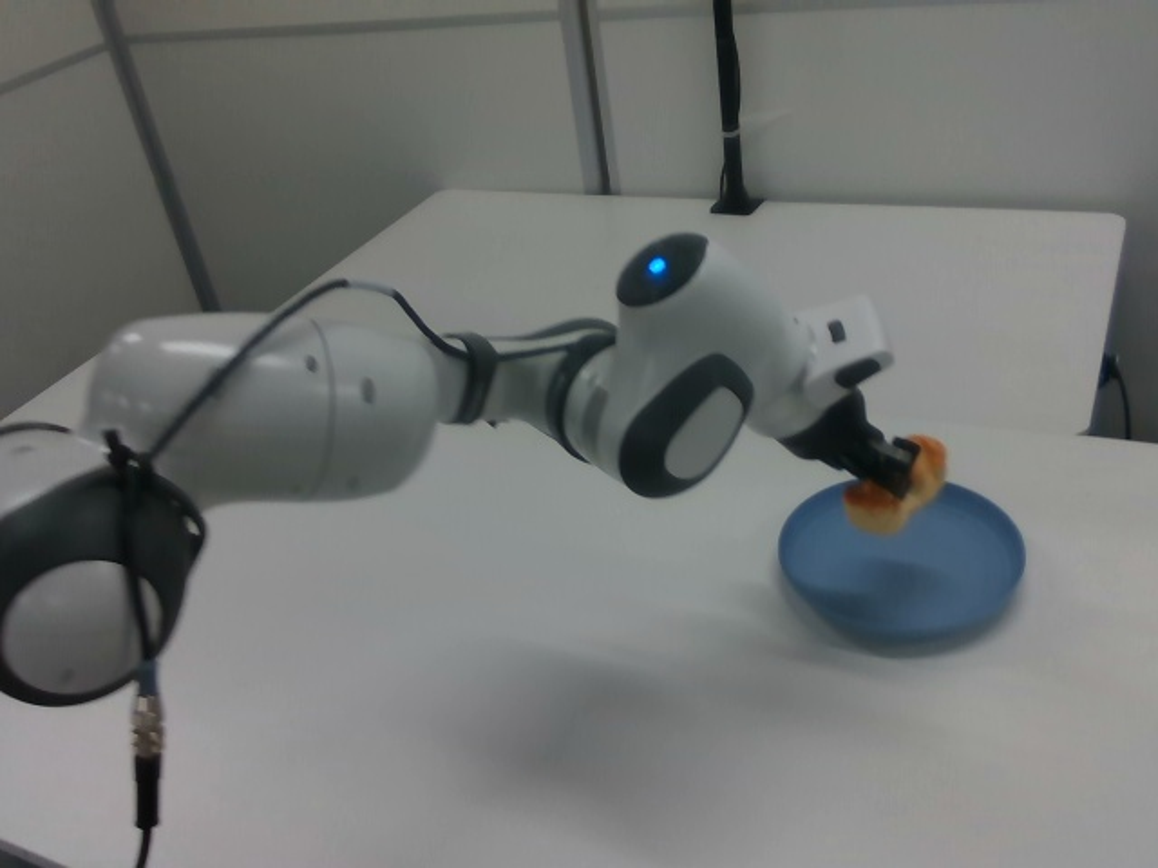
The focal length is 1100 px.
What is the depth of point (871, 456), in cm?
87.0
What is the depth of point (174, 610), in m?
0.536
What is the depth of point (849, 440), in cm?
85.1
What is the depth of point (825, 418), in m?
0.828
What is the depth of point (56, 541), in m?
0.495
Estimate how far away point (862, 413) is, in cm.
85.2
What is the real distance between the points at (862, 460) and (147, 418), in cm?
56.1
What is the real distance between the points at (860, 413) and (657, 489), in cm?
19.7
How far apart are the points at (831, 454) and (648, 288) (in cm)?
23.1
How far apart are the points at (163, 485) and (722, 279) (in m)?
0.374
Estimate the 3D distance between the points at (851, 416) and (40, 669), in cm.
58.2
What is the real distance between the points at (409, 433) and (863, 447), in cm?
39.9
